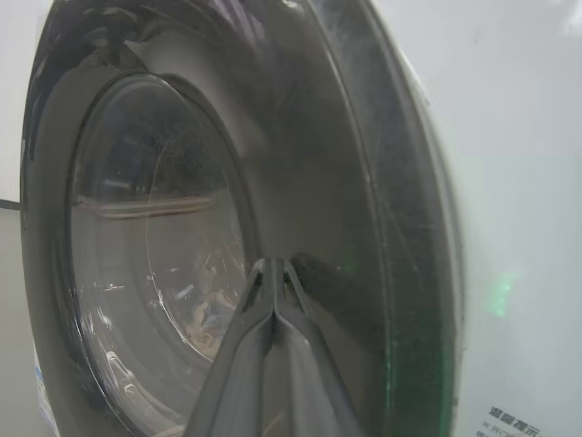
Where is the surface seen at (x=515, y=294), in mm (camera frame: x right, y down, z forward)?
(79, 27, 110)

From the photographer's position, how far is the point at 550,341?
106 mm

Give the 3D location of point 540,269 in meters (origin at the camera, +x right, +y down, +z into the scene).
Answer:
(0.084, 0.017, 0.106)

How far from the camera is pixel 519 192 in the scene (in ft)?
0.348

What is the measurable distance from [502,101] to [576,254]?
0.055 meters

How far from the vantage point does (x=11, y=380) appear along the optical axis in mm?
512

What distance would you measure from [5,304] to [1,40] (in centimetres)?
91.9

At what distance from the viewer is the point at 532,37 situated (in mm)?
100

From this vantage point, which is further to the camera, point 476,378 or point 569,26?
point 476,378

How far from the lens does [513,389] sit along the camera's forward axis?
11.2cm

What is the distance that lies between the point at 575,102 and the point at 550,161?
0.063 ft

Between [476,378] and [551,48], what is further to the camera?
[476,378]

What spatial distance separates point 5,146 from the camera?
1.009 m

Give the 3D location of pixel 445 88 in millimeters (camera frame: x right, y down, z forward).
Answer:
(56, -47, 113)

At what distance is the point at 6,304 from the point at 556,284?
1011 mm

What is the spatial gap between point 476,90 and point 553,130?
2.7 cm

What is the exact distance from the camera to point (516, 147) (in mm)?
105

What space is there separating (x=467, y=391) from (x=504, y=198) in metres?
0.076

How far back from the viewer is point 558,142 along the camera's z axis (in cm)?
10.1

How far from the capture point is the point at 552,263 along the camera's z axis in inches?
4.10
